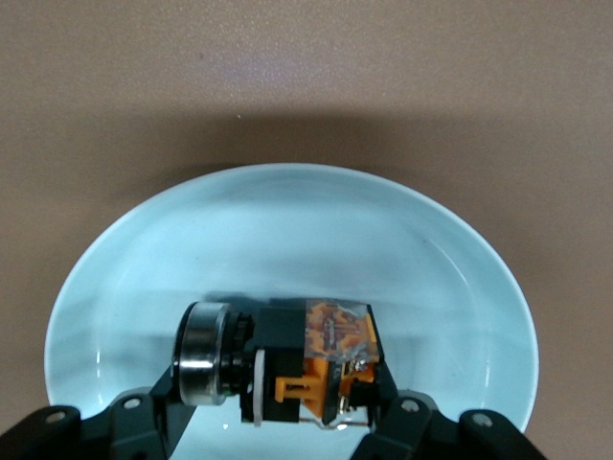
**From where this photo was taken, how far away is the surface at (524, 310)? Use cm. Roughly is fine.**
13

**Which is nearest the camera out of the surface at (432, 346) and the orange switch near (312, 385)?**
orange switch near (312, 385)

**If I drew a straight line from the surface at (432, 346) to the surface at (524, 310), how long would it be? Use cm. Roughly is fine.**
4

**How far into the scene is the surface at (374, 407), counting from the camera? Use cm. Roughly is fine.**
12

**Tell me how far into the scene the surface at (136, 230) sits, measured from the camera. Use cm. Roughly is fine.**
13

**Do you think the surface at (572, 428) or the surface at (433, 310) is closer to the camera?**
surface at (433, 310)

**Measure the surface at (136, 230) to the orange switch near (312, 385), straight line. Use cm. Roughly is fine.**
8

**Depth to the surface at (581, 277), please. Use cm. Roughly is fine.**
15

